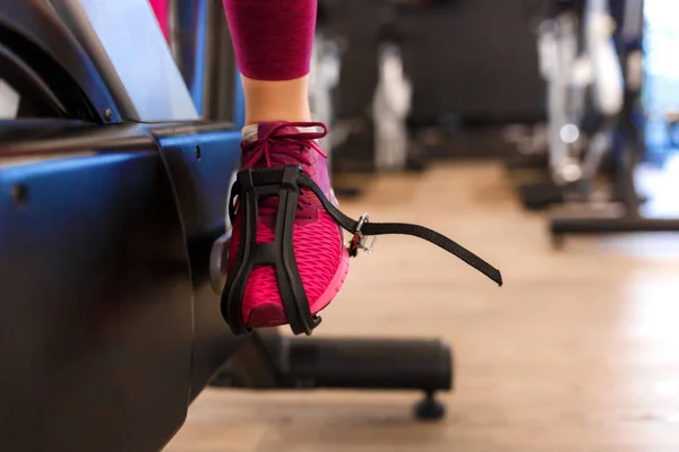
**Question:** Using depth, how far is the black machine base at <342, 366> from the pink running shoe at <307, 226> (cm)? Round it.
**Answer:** 38

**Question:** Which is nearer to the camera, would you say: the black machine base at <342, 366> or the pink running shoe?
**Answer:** pink running shoe

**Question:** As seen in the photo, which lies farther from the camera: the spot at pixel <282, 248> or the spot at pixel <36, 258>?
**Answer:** spot at pixel <282, 248>

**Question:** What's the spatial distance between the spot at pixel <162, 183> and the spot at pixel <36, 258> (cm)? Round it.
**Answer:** 20

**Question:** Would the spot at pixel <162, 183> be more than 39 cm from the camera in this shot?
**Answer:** Yes

